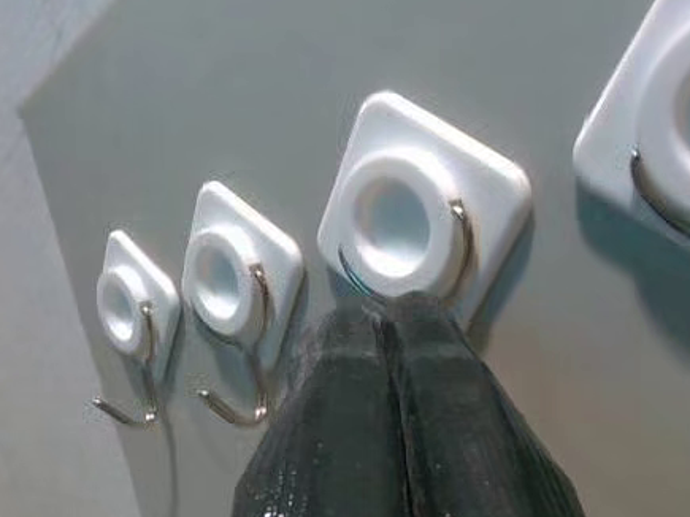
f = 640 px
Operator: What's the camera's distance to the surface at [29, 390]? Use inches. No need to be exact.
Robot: 13 inches
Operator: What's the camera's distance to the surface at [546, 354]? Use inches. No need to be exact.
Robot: 5 inches
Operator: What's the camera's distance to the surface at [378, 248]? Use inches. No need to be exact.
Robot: 6 inches
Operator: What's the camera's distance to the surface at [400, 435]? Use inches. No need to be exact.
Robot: 3 inches
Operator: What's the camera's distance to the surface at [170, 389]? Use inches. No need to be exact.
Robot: 9 inches
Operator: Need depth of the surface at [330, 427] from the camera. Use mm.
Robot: 65 millimetres
